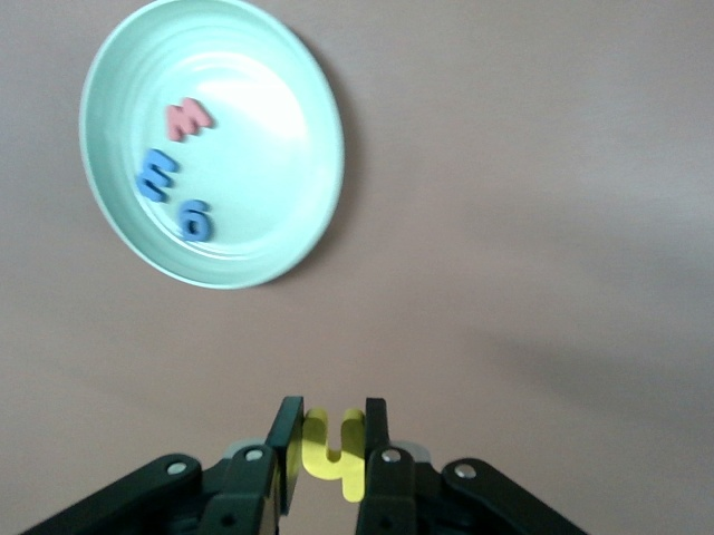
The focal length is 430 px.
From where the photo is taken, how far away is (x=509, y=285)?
0.312 metres

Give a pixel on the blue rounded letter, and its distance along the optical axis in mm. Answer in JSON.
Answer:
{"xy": [195, 221], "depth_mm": 340}

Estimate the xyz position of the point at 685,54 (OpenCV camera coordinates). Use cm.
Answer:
(19.3, -13.0, 25.5)

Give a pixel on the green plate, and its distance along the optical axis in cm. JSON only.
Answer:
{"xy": [268, 134], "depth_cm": 31.1}

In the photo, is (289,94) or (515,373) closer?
(289,94)

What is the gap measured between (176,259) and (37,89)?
17.6 centimetres

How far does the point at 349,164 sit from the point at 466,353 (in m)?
0.168

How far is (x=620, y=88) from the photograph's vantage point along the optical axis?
26.6cm

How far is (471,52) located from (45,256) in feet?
1.287

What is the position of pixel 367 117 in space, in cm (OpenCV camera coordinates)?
(0.5, -10.7, 29.9)

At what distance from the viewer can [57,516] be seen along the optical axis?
0.092 metres

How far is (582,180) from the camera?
284 millimetres

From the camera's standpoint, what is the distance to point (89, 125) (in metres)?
0.316

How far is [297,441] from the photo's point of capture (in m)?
0.146

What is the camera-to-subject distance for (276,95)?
11.89 inches

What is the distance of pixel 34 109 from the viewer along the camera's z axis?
34.8 cm

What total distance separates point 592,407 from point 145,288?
376mm

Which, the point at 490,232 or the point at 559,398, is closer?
the point at 490,232
